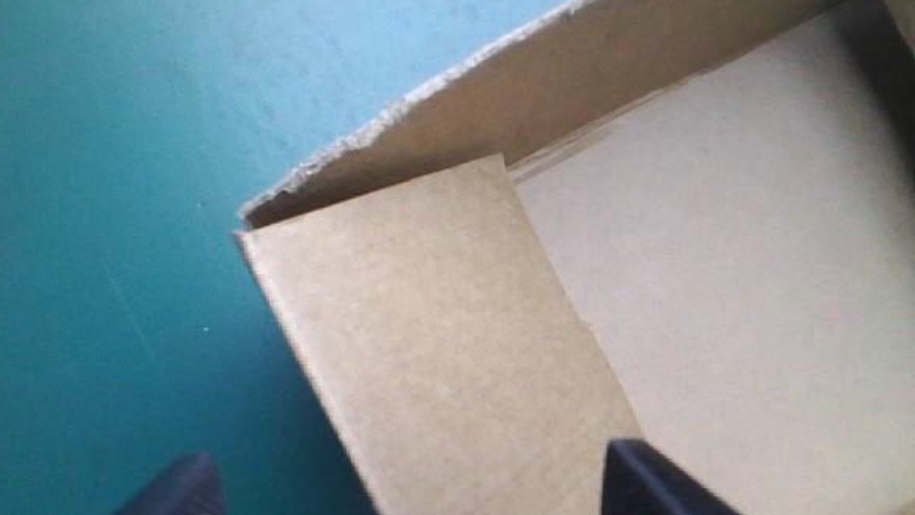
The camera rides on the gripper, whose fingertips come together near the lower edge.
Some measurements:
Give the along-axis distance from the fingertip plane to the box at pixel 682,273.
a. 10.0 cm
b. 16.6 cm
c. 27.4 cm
b.
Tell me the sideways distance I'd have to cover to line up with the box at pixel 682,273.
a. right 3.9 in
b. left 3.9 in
a.
